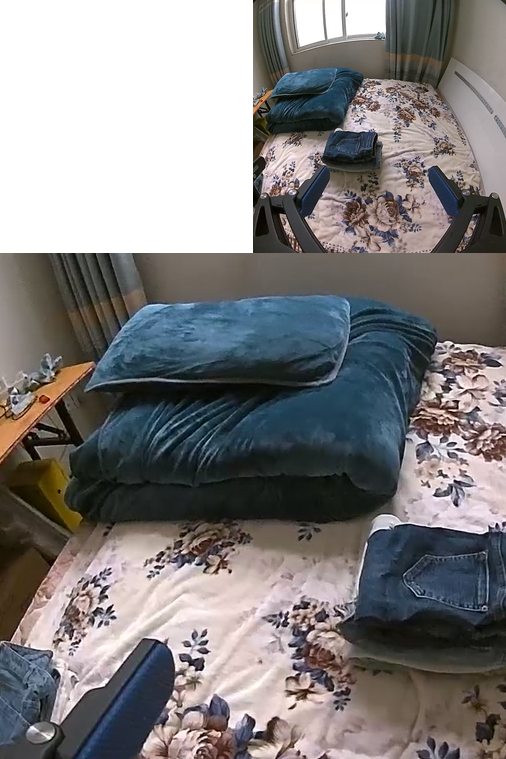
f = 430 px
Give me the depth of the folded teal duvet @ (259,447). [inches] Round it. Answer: 33
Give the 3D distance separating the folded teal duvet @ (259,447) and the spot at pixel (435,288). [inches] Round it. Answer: 42
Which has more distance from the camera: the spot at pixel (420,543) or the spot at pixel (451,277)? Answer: spot at pixel (451,277)
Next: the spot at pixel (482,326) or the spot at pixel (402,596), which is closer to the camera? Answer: spot at pixel (402,596)
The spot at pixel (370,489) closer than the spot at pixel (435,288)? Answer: Yes.
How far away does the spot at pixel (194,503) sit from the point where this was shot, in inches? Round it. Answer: 37
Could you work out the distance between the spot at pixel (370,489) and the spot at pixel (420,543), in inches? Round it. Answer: 9
